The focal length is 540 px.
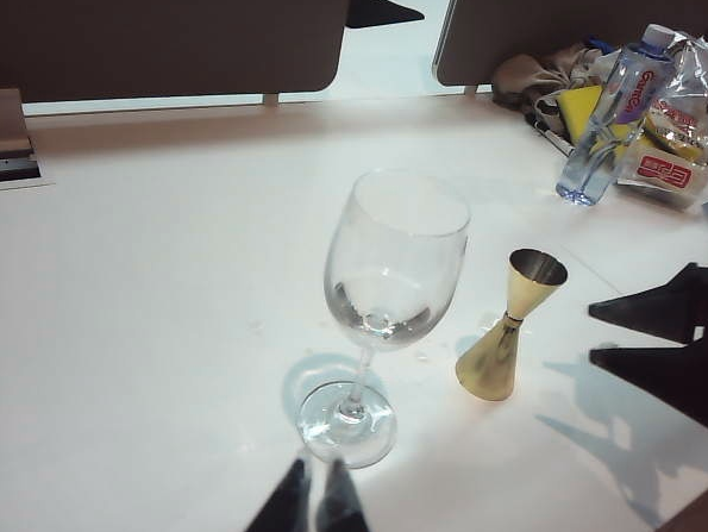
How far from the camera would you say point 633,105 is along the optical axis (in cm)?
65.2

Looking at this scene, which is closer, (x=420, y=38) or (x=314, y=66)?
(x=314, y=66)

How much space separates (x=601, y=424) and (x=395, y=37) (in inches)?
39.23

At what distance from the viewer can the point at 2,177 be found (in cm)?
56.2

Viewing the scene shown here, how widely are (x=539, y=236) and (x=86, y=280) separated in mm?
501

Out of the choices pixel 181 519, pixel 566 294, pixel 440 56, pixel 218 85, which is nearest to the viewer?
pixel 181 519

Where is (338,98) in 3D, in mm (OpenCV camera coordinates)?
(-25, -273, 880)

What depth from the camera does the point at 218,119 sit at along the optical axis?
74.7cm

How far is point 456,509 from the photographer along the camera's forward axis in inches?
14.59

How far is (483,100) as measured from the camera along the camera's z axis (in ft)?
3.264

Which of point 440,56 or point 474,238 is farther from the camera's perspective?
point 440,56

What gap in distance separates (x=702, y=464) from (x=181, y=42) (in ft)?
2.302

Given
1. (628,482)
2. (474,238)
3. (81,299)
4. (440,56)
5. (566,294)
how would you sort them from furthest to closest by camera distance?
1. (440,56)
2. (474,238)
3. (566,294)
4. (81,299)
5. (628,482)

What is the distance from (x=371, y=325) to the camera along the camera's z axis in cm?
30.1

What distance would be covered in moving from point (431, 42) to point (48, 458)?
3.734 feet

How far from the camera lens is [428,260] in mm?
275

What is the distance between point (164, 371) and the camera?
416mm

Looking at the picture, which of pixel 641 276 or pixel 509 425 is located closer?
pixel 509 425

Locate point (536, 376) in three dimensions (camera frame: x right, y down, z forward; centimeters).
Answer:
(16.3, 9.9, 47.9)

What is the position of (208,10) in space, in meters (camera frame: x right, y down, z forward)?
(-0.175, -0.309, 0.661)

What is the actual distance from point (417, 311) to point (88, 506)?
0.231 metres

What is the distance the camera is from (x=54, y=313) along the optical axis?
17.34 inches
